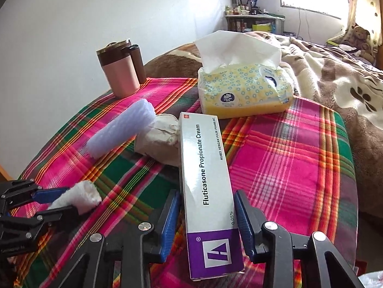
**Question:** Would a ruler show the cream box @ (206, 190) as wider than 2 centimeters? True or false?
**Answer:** true

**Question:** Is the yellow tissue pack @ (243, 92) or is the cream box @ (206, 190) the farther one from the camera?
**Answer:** yellow tissue pack

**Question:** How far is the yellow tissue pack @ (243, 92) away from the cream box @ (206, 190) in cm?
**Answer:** 14.2

